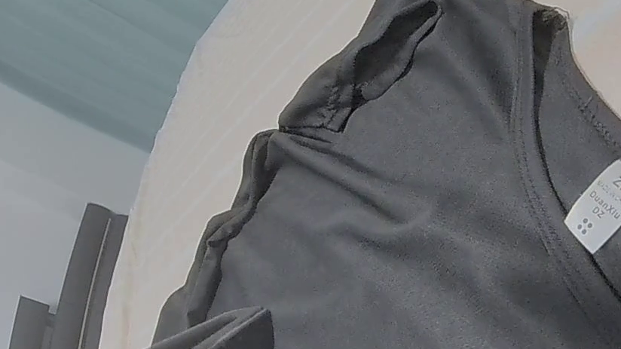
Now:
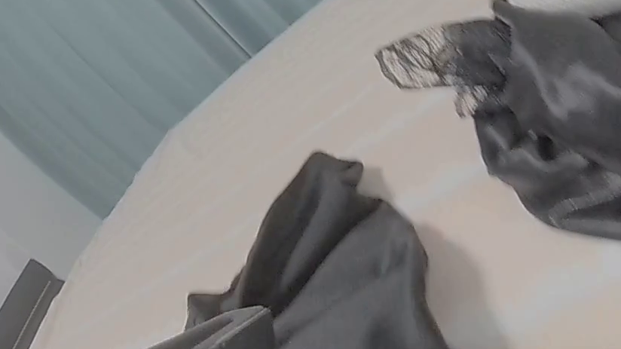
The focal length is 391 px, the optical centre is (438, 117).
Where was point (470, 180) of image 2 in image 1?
out of view
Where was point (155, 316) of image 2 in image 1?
[262, 123]
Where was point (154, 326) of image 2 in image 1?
[263, 127]
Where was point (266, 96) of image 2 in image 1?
out of view
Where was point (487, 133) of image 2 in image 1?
out of view
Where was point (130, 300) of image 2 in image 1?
[229, 137]
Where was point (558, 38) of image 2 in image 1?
out of view
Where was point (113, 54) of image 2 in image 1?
out of view
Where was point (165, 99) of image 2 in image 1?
[183, 21]
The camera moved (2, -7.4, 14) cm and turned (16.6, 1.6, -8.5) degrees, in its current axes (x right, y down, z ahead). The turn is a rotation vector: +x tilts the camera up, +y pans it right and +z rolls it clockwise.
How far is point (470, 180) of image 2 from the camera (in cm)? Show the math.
Same point in image 1: out of view, so can't triangulate
Estimated depth ≈ 17.3 cm
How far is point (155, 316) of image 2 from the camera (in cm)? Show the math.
Same point in image 1: (262, 123)
Lens distortion: too large to triangulate
Estimated depth ≈ 26.9 cm
